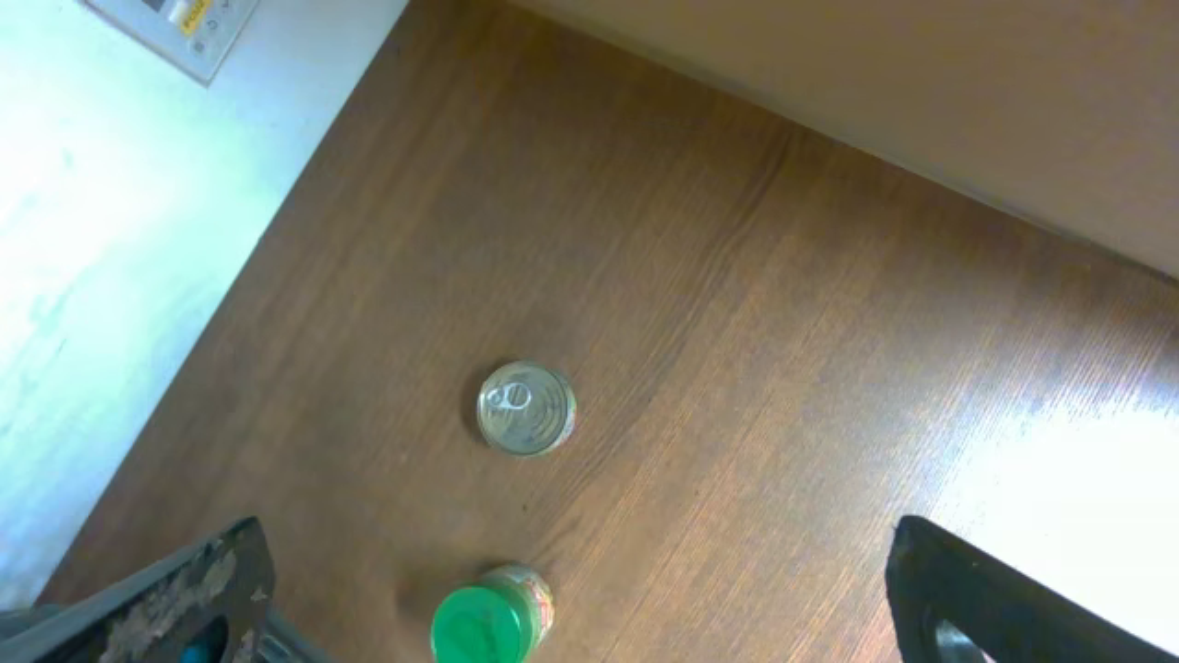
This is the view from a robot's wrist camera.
The real-world width of the can at 525,406 is close to 7.9 centimeters.
Between the green-lidded jar at 492,617 and the can at 525,406, the more distant from the lens is the can.
A straight line from the can at 525,406 to the green-lidded jar at 492,617 would be 15.3 centimeters long.
